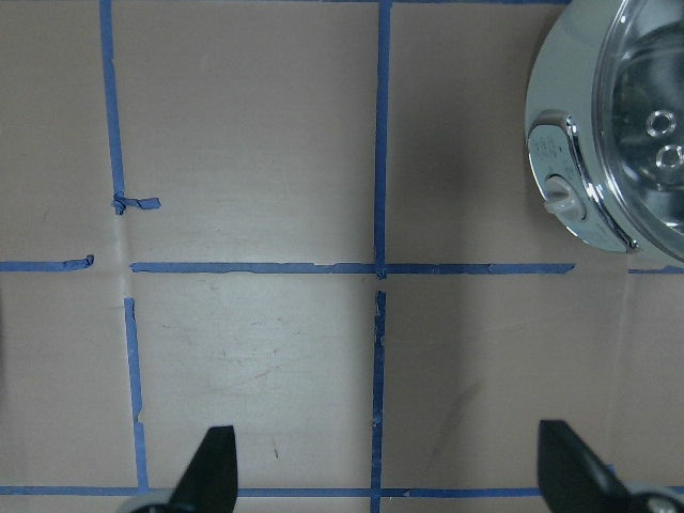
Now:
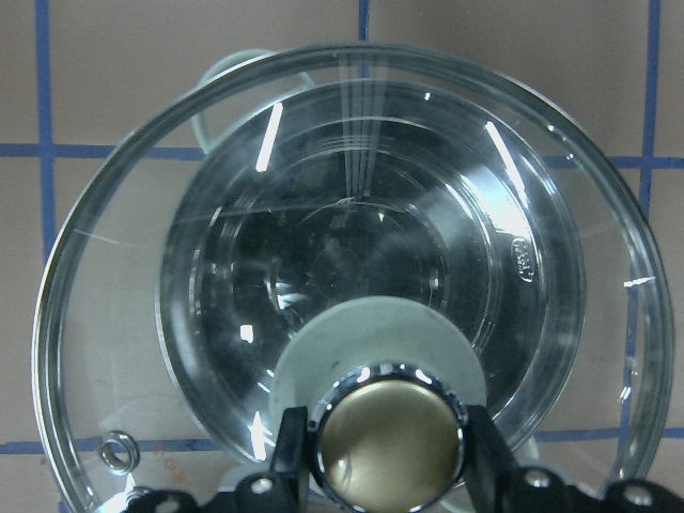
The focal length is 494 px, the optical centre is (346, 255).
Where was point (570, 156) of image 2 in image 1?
out of view
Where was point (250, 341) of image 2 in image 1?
out of view
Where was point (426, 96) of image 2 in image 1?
out of view
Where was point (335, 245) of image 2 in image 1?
out of view
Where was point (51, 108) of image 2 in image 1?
out of view
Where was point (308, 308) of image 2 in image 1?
out of view
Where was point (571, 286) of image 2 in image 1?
out of view
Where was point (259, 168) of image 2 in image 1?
out of view
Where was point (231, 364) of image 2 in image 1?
out of view
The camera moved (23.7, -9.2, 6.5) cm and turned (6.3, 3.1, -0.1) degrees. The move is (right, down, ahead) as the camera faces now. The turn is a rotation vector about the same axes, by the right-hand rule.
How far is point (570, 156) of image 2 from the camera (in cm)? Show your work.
In image 1: out of view, so can't triangulate
Depth by eye ≈ 20.0 cm
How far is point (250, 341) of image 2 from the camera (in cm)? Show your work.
In image 1: out of view, so can't triangulate
Depth by eye ≈ 22.9 cm
